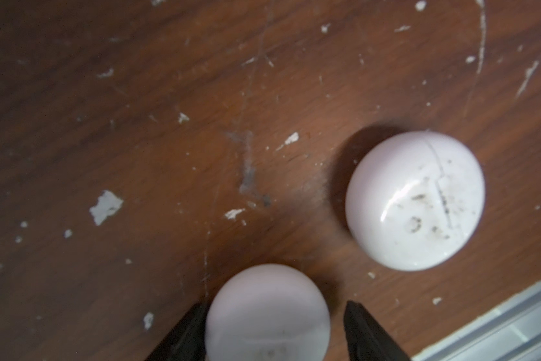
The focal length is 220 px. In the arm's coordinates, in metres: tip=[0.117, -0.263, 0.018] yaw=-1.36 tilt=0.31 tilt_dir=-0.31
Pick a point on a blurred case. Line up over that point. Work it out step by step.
Blurred case: at (267, 312)
Going straight down, the gripper lands at: (275, 304)
Error right in the image ≈ -0.005 m
Error up in the image ≈ 0.010 m, after correcting for the viewing angle (in raw pixels, the point is below the landing spot)
Image right, in the arm's axes = (cos(yaw), sin(yaw)) = (cos(-1.36), sin(-1.36)) = (0.209, -0.978)
Image up, in the arm's axes = (-sin(yaw), cos(yaw)) = (0.978, 0.209)
Move = error right · image right + error up · image up = -0.005 · (0.209, -0.978) + 0.010 · (0.978, 0.209) = (0.009, 0.007) m
New position = tip + move = (0.117, -0.263) + (0.009, 0.007) = (0.126, -0.256) m
Length of the move = √(0.009² + 0.007²) = 0.011 m
Lined up already (within 0.02 m)? 0.011 < 0.02, so yes
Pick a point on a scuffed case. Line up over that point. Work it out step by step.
Scuffed case: at (414, 200)
Going straight down, the gripper lands at: (275, 304)
Error right in the image ≈ 0.043 m
Error up in the image ≈ 0.047 m
Image right, in the arm's axes = (cos(yaw), sin(yaw)) = (cos(-1.36), sin(-1.36)) = (0.209, -0.978)
Image up, in the arm's axes = (-sin(yaw), cos(yaw)) = (0.978, 0.209)
Move = error right · image right + error up · image up = 0.043 · (0.209, -0.978) + 0.047 · (0.978, 0.209) = (0.055, -0.032) m
New position = tip + move = (0.117, -0.263) + (0.055, -0.032) = (0.172, -0.295) m
Length of the move = √(0.055² + (-0.032)²) = 0.064 m
Lined up already (within 0.02 m)? 0.064 ≥ 0.02, so no
